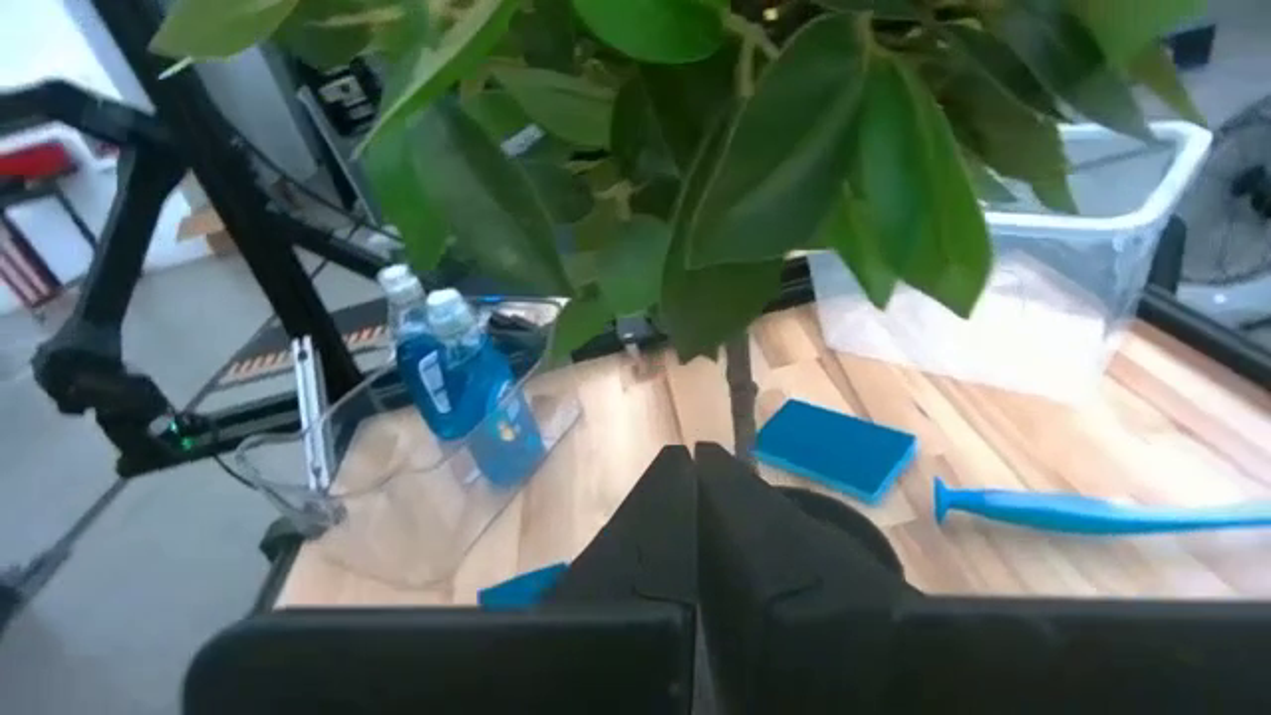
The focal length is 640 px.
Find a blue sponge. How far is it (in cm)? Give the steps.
Location: (841, 449)
Edge pixels: (769, 421), (898, 473)
Apparent size = √((898 - 769)² + (473 - 421)²) = 139 px
Actual size ≈ 10.4 cm
Distance = focal length · actual size / apparent size = 640 · 10.4 / 139 = 47.9 cm
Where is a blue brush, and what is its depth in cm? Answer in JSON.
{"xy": [1053, 513], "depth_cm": 36.6}
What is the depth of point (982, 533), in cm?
39.0
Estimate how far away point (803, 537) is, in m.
0.071
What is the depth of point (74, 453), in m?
2.836
